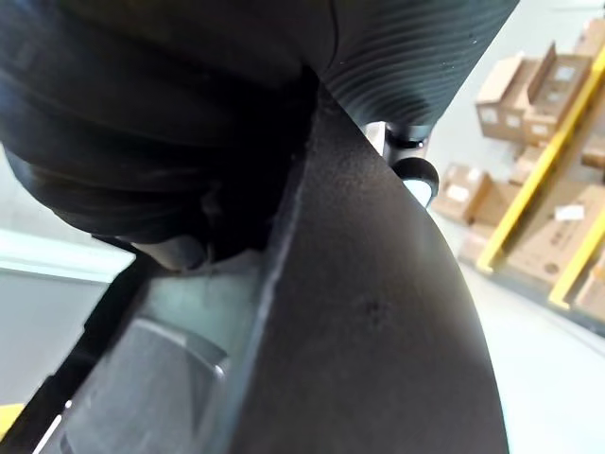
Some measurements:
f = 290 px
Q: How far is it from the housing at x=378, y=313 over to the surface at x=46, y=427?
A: It comes to 17.2 cm.
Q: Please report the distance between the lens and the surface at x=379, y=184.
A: It's roughly 8.0 cm from the lens.
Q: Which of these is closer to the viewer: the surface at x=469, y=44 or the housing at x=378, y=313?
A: The housing at x=378, y=313 is closer to the camera.
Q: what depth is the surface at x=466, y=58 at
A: I'd estimate 10.2 cm.
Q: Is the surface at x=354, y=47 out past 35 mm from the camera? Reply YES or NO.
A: YES
